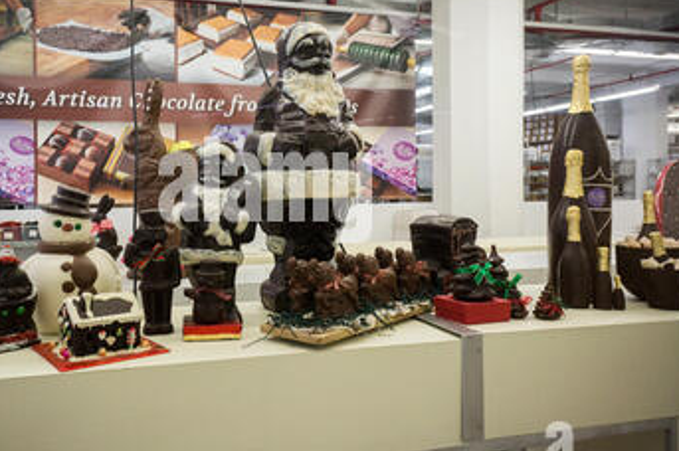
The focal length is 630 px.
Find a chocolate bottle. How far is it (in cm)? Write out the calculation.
Position in the image: (592, 151)
Endpoints: (575, 58), (602, 246)
Size in pixels = sqrt((602 - 575)^2 + (246 - 58)^2) = 190 px
Physical size: about 62.6 cm
Depth = focal length * physical size / size in pixels = 630 * 62.6 / 190 = 207.6 cm
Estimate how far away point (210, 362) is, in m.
1.602
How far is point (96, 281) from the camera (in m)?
1.769
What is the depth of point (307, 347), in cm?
170.6
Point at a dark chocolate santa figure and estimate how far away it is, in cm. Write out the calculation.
Position in the image: (303, 157)
Endpoints: (286, 309), (311, 22)
Size in pixels = sqrt((311 - 286)^2 + (309 - 22)^2) = 288 px
Physical size: about 88.9 cm
Depth = focal length * physical size / size in pixels = 630 * 88.9 / 288 = 194.5 cm
